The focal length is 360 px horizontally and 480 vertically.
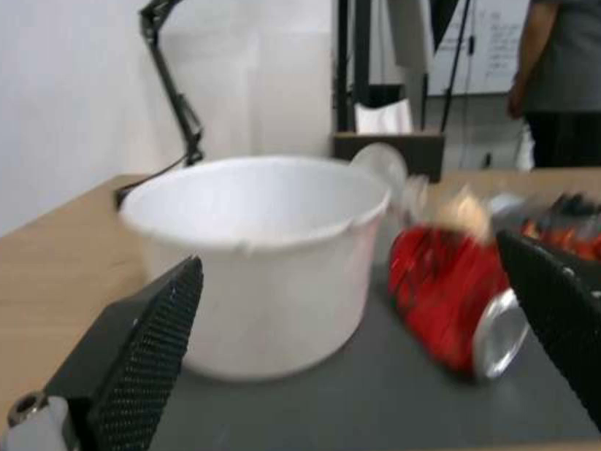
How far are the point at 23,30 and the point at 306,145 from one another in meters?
0.64

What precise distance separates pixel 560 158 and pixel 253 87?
3.467ft

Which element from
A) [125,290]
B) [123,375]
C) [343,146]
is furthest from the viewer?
[343,146]

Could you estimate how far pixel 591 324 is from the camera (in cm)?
7.6

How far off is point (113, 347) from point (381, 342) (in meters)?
0.26

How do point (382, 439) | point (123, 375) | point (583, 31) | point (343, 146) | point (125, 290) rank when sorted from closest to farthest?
point (123, 375) < point (382, 439) < point (125, 290) < point (343, 146) < point (583, 31)

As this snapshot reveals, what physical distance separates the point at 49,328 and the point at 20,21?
691mm

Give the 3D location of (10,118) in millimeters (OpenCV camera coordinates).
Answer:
(-664, -184, 837)

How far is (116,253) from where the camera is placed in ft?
1.59

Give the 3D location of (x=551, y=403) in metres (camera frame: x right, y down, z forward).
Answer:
(0.181, 0.096, 0.246)

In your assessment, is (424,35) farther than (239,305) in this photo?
Yes

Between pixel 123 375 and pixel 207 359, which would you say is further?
pixel 207 359

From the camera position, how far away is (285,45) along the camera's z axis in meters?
0.76

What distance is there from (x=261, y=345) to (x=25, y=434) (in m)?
0.19

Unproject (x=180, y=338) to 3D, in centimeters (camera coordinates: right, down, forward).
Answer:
(-3.5, 2.5, 10.5)

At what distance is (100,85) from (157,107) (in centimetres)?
12.9

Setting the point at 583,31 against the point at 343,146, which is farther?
the point at 583,31

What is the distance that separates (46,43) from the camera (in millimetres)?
792

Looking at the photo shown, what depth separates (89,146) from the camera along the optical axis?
0.85 meters

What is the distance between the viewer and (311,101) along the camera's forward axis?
78.1 cm

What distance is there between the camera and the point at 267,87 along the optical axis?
0.78m

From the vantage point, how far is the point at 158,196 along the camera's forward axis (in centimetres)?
35.0

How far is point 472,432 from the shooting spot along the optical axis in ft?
0.76
